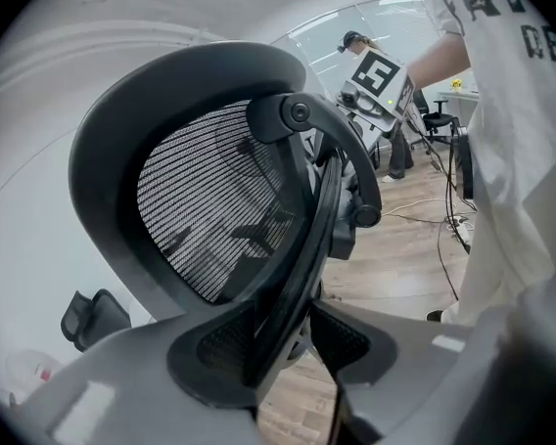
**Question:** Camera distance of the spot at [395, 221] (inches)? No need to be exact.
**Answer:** 41 in

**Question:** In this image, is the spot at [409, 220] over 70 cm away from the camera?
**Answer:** Yep

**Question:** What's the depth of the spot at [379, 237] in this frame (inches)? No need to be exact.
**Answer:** 41 in

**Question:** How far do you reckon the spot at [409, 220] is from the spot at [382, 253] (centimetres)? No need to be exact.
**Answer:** 42 cm

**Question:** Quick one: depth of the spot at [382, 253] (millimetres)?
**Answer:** 934 mm

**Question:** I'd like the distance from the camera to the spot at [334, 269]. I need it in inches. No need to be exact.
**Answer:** 42 in

